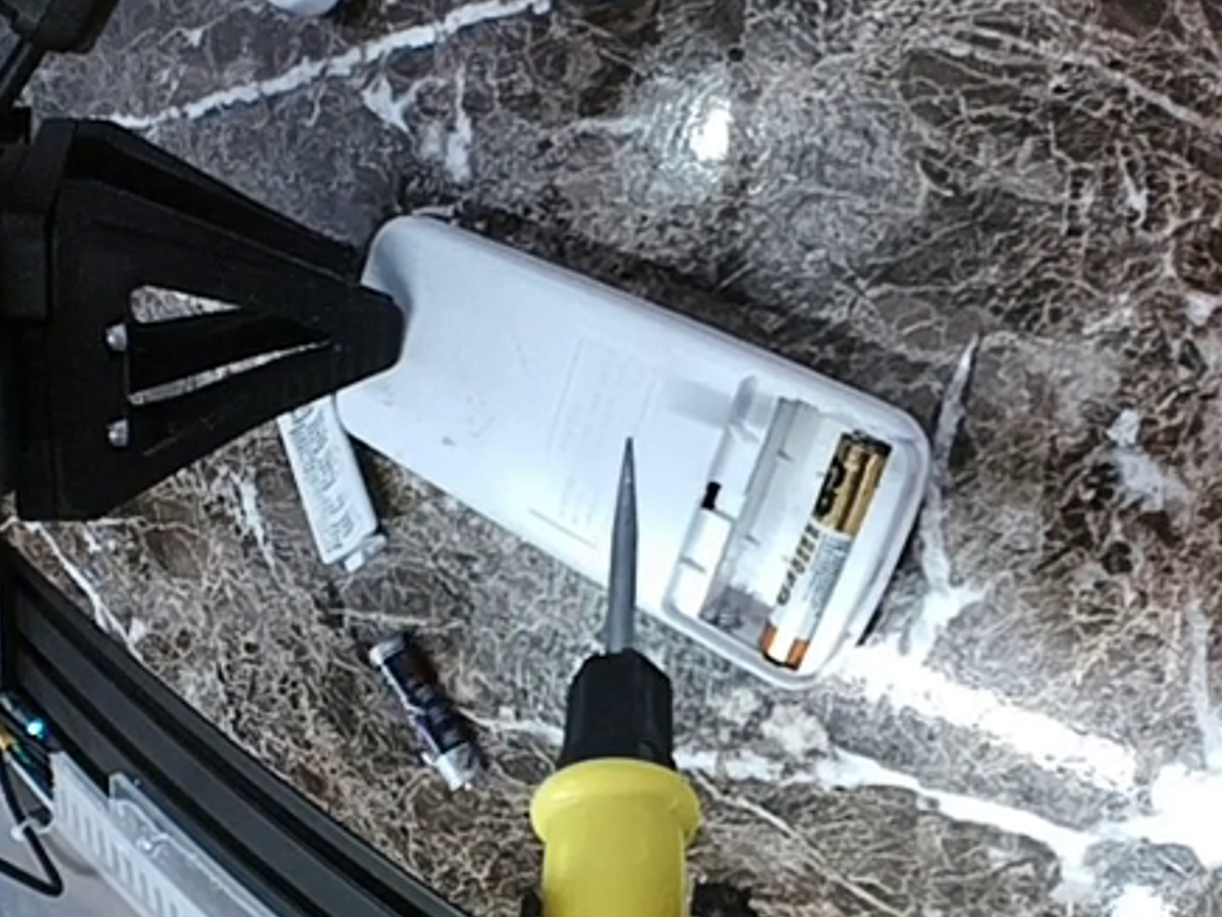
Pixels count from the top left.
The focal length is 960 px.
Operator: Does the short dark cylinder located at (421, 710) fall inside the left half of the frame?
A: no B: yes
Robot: B
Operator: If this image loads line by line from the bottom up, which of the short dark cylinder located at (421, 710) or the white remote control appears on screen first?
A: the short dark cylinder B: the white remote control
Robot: A
